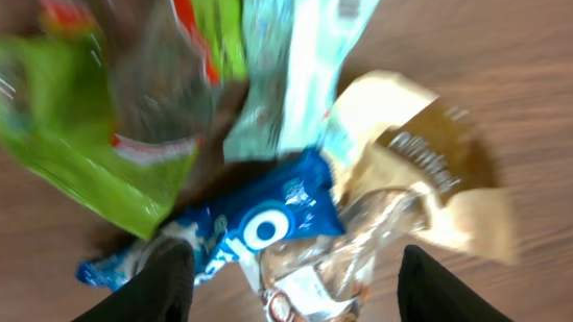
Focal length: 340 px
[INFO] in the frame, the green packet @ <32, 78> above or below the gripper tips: Above
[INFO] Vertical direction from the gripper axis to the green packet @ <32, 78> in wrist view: Up
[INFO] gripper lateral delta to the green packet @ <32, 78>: 5.1 in left
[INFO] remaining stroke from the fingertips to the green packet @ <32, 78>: 3.6 in
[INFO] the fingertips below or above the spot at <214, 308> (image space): Above
